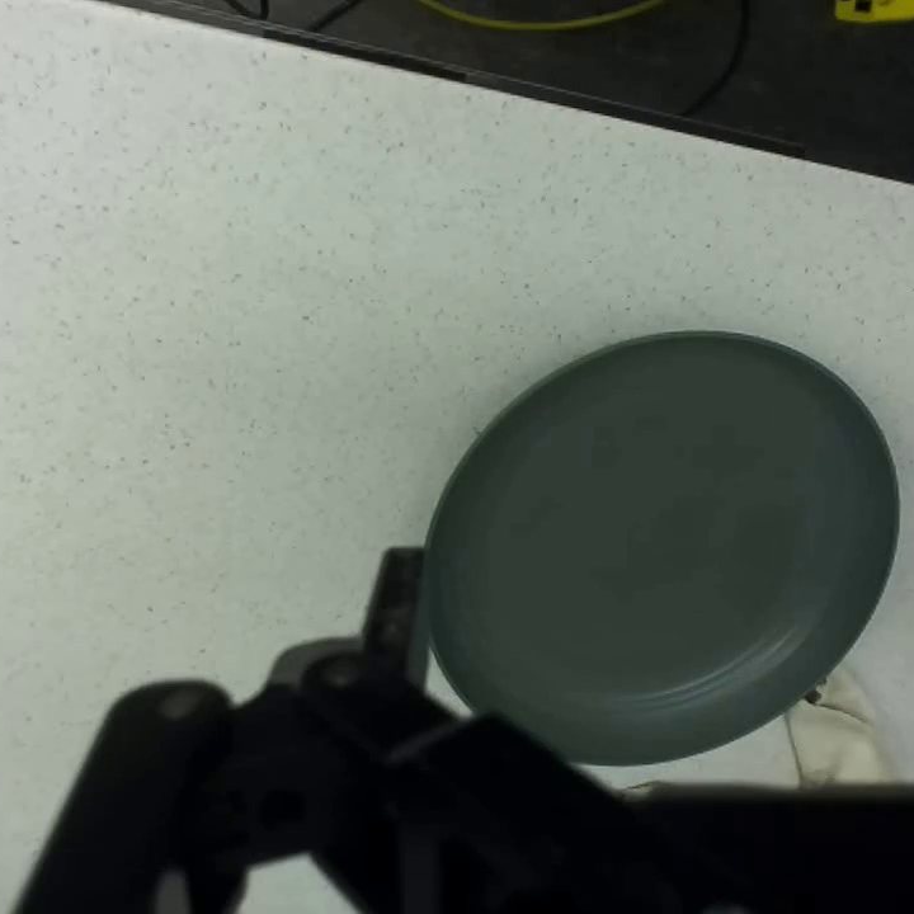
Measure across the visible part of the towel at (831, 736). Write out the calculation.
Physical size ≈ 5.3 cm
Edges: (791, 752), (874, 720)
Size in pixels = sqrt((874 - 791)^2 + (752 - 720)^2) = 89 px
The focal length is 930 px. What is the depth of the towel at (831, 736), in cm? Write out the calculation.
Depth = focal length * physical size / size in pixels = 930 * 5.3 / 89 = 55.4 cm
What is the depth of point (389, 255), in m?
0.424
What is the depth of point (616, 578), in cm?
51.1
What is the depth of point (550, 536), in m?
0.494
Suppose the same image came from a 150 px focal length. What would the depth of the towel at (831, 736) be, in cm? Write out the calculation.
Depth = focal length * physical size / size in pixels = 150 * 5.3 / 89 = 8.9 cm
